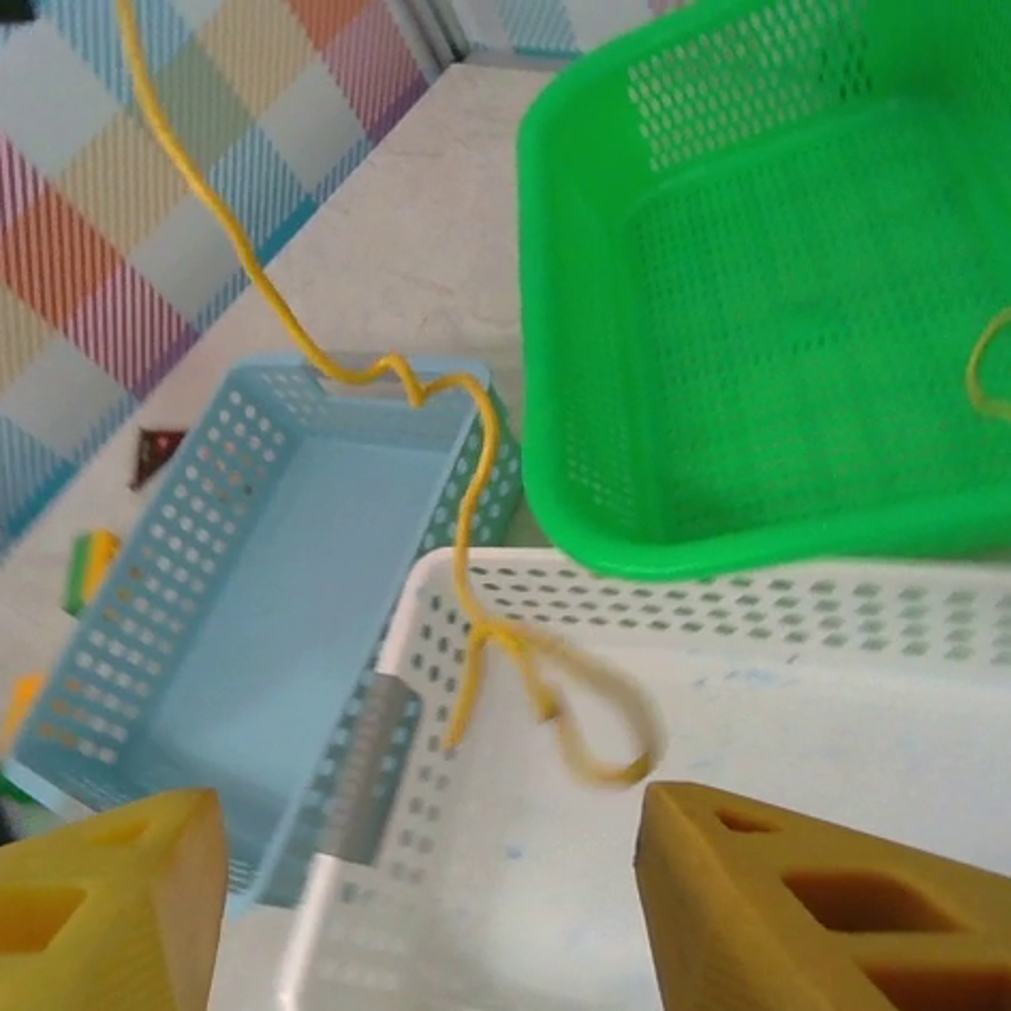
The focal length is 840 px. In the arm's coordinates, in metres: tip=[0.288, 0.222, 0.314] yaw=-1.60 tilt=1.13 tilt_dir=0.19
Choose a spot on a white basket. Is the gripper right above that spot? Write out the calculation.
White basket: at (922, 706)
Going straight down, the gripper lands: below the image
Gap right in the image: about 0.087 m
Gap up in the image: about 0.111 m
Image right, in the arm's axes = (cos(yaw), sin(yaw)) = (cos(-1.60), sin(-1.60)) = (-0.029, -1.000)
Image up, in the arm's axes = (-sin(yaw), cos(yaw)) = (1.000, -0.029)
Move = gap right * image right + gap up * image up = 0.087 * (-0.029, -1.000) + 0.111 * (1.000, -0.029) = (0.108, -0.090) m
Goal = tip + move = (0.288, 0.222) + (0.108, -0.090) = (0.396, 0.132) m
Distance to move = sqrt(0.108^2 + (-0.090)^2) = 0.141 m
Lined up (within 0.02 m)? 0.141 >= 0.02, so no
